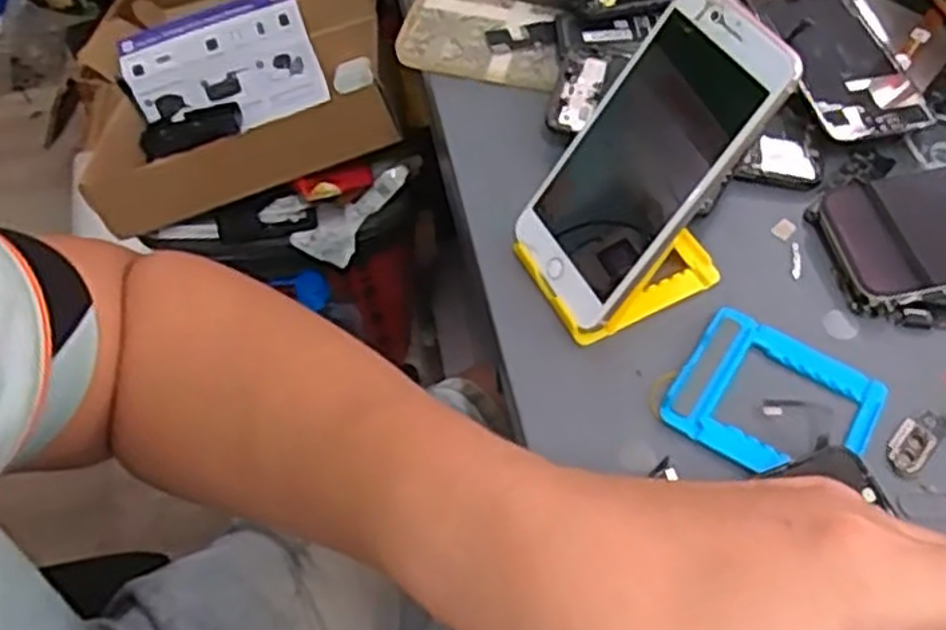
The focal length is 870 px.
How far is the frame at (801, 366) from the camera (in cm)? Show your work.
Edge pixels: (683, 364), (864, 454)
Real span ≈ 9.0 cm
Span in the image = sqrt((864 - 683)^2 + (454 - 364)^2) = 202 px
Distance from the camera = focal length * real span / span in the image = 870 * 9.0 / 202 = 38.8 cm
